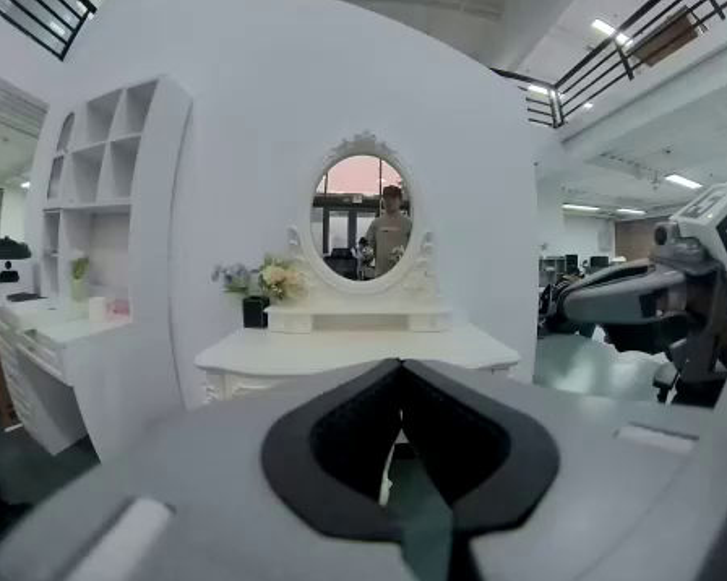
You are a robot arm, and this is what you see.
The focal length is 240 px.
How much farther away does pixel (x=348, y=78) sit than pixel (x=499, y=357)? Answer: 26.4 cm
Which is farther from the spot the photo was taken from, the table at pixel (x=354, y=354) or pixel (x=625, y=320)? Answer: The table at pixel (x=354, y=354)
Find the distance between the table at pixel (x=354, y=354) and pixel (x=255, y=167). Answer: 96.2 cm
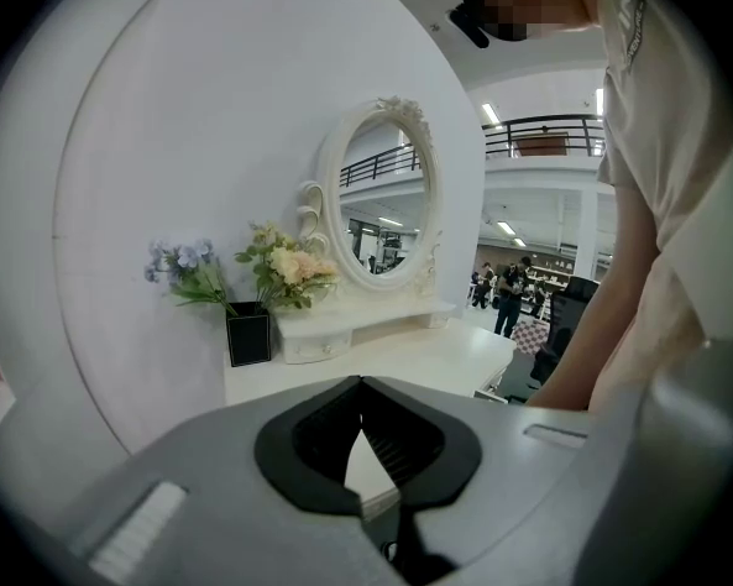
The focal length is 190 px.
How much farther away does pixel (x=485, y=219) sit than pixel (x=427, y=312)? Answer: 333.1 cm
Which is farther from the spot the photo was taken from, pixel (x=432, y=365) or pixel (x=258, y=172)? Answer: Pixel (x=432, y=365)
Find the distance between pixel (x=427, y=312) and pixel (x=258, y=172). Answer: 68.7 cm
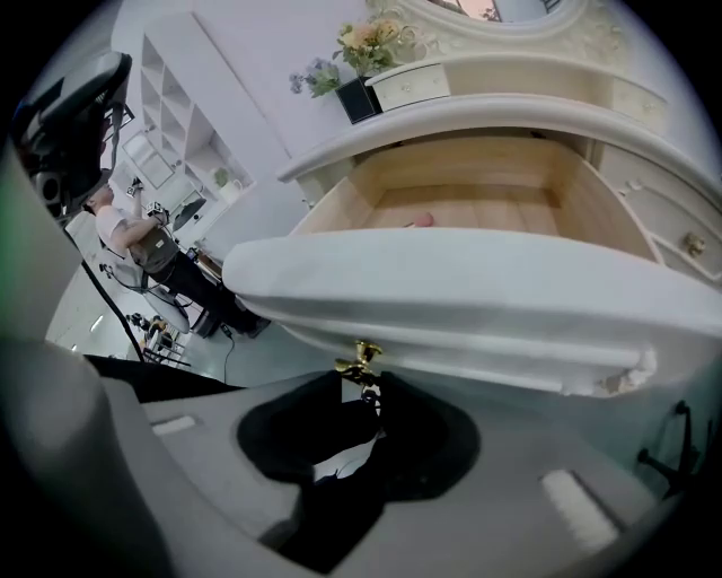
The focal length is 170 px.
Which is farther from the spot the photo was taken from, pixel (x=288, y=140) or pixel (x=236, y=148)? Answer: Pixel (x=288, y=140)
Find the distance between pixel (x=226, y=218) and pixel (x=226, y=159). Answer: 66.4 cm
